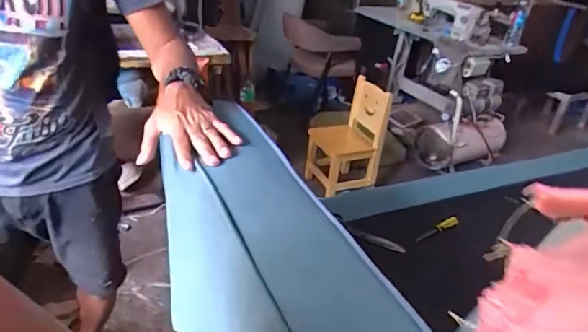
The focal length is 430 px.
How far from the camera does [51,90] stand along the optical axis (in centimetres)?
82.4

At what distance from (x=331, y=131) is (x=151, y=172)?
3.974 ft

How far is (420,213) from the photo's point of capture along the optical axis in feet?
3.329

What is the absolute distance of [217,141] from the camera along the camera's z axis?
61.1 cm

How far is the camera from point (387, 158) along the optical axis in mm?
2690

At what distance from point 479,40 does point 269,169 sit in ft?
7.103

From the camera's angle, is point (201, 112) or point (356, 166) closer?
point (201, 112)

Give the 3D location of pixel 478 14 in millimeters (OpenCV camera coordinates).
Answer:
(1041, -854, 2444)

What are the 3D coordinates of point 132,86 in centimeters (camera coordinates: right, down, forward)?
(-71.0, -34.8, 190.4)

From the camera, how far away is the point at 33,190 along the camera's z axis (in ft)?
2.884

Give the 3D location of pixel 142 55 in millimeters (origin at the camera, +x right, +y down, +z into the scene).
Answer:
(-650, -471, 1851)

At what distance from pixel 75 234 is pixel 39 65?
380 mm

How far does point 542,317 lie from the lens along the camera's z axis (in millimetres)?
197

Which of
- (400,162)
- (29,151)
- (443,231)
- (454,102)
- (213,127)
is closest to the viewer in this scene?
(213,127)

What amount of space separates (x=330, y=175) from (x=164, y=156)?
73.06 inches

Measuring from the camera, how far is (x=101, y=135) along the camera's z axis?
0.876 metres

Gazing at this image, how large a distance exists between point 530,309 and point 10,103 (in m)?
0.860

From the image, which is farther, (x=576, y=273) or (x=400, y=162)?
(x=400, y=162)

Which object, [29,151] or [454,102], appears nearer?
[29,151]

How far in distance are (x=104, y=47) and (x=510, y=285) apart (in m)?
1.042

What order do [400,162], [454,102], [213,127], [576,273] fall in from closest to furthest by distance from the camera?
1. [576,273]
2. [213,127]
3. [454,102]
4. [400,162]

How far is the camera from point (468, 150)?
271.6cm

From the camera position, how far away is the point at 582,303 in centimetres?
19.1
